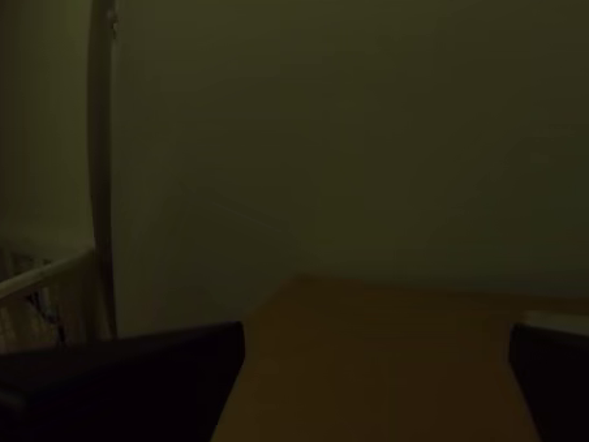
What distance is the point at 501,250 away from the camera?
1.743ft

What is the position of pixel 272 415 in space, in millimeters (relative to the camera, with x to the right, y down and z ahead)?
(-19, 137, 300)

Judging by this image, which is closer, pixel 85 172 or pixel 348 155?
pixel 348 155

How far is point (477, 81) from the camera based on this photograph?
502 mm

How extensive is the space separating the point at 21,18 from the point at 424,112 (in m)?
0.86

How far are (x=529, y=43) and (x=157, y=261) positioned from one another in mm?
650

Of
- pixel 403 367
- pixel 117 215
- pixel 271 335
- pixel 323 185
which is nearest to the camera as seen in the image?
pixel 403 367

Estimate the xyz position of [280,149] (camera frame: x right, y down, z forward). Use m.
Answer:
(-0.020, -0.098, 0.615)

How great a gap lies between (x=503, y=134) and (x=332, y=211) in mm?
245

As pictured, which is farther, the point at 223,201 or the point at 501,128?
the point at 223,201

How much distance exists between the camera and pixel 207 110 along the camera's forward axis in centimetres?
64.6

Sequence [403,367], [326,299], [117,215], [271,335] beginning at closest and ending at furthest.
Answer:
[403,367] < [271,335] < [326,299] < [117,215]

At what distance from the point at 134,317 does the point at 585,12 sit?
0.87m

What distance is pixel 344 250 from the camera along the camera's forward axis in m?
0.61

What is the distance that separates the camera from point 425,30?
1.681 ft

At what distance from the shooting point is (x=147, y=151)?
27.65 inches

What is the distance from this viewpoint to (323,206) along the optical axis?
0.61 m

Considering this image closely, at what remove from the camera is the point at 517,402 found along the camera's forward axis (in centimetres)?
28.2

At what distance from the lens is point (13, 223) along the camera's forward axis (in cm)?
89.6

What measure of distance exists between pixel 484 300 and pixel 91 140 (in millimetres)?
678

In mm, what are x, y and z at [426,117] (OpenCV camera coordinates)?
(162, -129, 535)

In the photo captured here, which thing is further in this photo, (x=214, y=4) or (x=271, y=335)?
(x=214, y=4)

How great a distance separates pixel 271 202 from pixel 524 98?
0.37m
